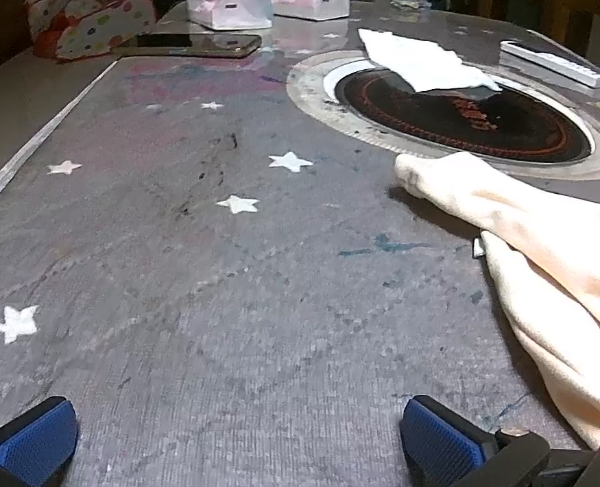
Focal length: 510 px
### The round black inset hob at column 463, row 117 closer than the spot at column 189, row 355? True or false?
false

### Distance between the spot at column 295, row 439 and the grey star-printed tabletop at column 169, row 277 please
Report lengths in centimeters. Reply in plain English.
The straight-line distance between the spot at column 295, row 439 and the grey star-printed tabletop at column 169, row 277 is 9.5 centimeters.

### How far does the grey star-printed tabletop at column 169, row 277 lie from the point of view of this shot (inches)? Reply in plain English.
In this image, the depth of the grey star-printed tabletop at column 169, row 277 is roughly 8.4 inches.

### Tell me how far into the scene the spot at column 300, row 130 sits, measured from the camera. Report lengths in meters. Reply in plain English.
The camera is separated from the spot at column 300, row 130 by 0.353 meters.

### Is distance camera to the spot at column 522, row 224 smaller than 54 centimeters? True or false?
true

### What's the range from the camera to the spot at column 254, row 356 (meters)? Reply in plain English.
From the viewpoint of this photo, the spot at column 254, row 356 is 0.179 meters away.

